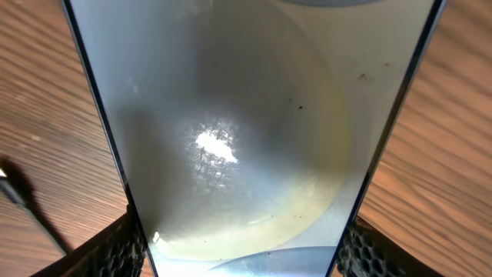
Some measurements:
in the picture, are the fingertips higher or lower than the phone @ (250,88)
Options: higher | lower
lower
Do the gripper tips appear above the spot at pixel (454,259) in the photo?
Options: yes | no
yes
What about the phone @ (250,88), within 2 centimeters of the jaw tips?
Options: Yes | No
No
